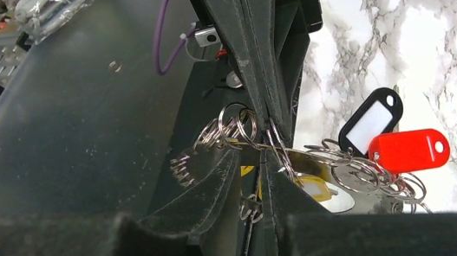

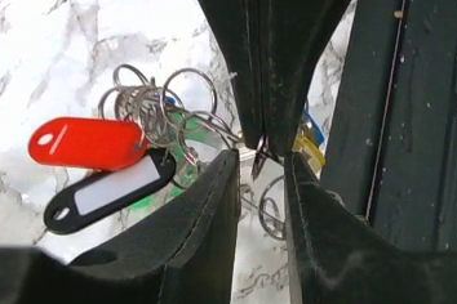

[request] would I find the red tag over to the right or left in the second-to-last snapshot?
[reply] right
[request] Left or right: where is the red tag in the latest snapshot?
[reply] left
